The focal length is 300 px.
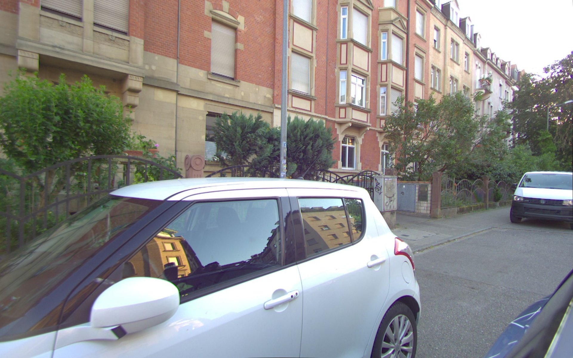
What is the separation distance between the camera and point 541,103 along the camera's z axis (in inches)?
1154

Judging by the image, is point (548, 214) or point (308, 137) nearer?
point (308, 137)

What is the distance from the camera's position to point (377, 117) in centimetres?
1952

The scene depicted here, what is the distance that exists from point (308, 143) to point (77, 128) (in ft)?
14.5

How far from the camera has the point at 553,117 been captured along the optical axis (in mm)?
32025

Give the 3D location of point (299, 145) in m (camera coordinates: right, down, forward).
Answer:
(0.37, -0.65, 6.52)

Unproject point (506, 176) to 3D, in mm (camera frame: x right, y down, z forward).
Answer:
(14663, 64, 19440)

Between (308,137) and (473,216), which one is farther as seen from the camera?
(473,216)

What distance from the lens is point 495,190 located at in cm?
1678

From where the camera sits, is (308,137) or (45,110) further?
(308,137)

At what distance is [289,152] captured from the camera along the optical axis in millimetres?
6496

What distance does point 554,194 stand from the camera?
1005 centimetres

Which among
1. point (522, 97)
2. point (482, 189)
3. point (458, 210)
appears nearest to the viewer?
point (458, 210)

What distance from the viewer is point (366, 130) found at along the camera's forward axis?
1868 cm

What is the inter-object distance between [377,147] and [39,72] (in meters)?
18.4

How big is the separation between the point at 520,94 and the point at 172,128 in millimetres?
39544

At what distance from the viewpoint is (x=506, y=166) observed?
19.3 metres

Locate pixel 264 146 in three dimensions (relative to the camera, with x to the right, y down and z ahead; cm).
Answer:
(-36, -56, 596)

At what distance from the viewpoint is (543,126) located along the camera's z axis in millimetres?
30795

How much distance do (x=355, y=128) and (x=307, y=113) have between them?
427 centimetres

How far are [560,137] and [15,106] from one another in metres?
41.4

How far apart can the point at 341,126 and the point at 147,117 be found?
35.1 feet

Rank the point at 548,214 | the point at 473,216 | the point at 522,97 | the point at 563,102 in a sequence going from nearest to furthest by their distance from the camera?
1. the point at 548,214
2. the point at 473,216
3. the point at 563,102
4. the point at 522,97
